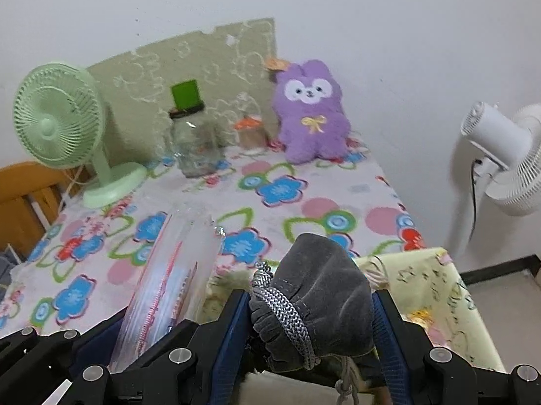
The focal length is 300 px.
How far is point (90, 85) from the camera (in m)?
0.377
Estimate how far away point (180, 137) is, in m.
0.515
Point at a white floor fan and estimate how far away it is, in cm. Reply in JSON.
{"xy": [518, 158], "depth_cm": 54.5}
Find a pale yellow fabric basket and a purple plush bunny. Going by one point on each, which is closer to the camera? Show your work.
Pale yellow fabric basket: pixel (455, 291), depth ≈ 19.0 cm
Purple plush bunny: pixel (312, 110), depth ≈ 53.4 cm
Comparison: 19.0 < 53.4
Answer: pale yellow fabric basket
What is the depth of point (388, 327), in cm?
9.3
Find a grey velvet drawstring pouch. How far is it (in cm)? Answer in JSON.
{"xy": [322, 301], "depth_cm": 11.2}
